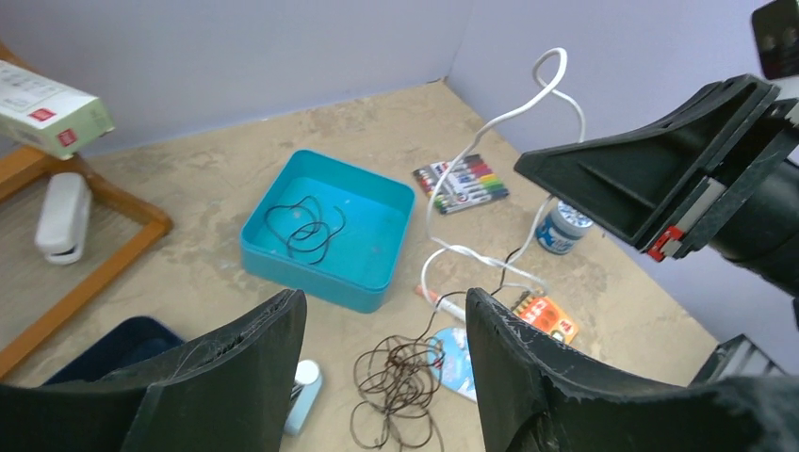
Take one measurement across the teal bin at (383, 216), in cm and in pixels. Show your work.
Actual size ≈ 19.9 cm
Edges: (258, 204), (399, 254)
Size in pixels = sqrt((399 - 258)^2 + (254 - 204)^2) = 150 px
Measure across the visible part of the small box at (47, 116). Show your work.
Actual size ≈ 6.1 cm
Edges: (36, 147), (61, 83)
Size in pixels = sqrt((61 - 36)^2 + (147 - 83)^2) = 69 px
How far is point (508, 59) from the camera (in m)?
0.786
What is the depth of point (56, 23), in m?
0.428
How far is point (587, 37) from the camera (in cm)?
65.6
